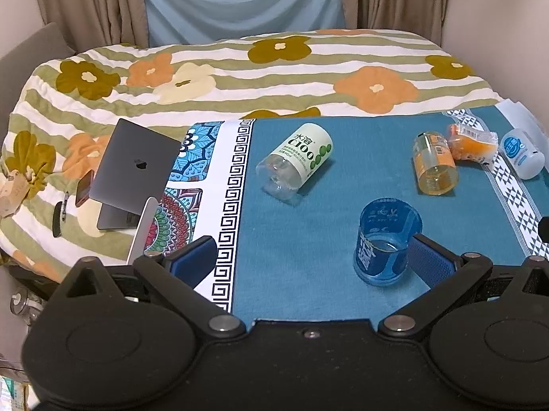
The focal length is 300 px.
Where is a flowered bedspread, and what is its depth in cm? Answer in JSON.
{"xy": [63, 121], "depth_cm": 78.7}
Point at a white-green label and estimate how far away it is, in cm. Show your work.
Location: (308, 146)
Edge pixels: (292, 134), (320, 165)
Apparent size = sqrt((320 - 292)**2 + (165 - 134)**2) = 42 px
Actual size ~ 5.9 cm
Distance from the camera = focal length * actual size / apparent size = 300 * 5.9 / 42 = 42.1 cm
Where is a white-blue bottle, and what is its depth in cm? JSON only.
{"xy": [524, 157], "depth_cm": 39.6}
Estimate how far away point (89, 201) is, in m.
0.626
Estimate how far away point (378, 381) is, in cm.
4.4
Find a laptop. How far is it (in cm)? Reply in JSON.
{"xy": [138, 161], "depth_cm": 66.1}
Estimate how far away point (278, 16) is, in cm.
150.6
